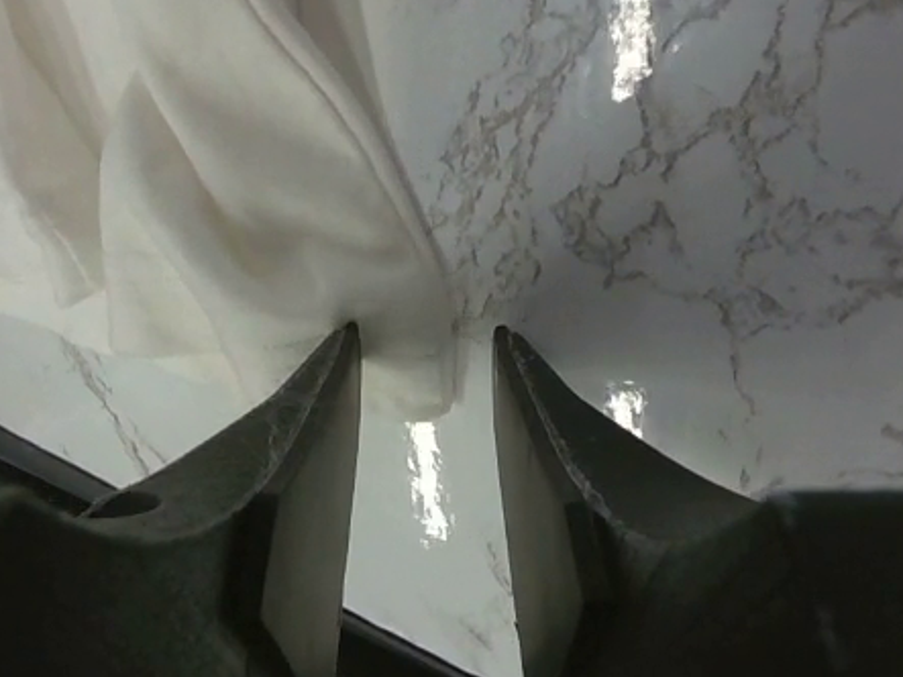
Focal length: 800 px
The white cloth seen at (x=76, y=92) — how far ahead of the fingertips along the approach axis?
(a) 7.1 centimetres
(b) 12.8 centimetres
a
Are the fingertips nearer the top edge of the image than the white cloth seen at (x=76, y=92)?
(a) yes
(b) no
b
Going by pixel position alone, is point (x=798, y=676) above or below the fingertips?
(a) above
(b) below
b
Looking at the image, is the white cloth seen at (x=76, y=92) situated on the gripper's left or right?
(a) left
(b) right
a
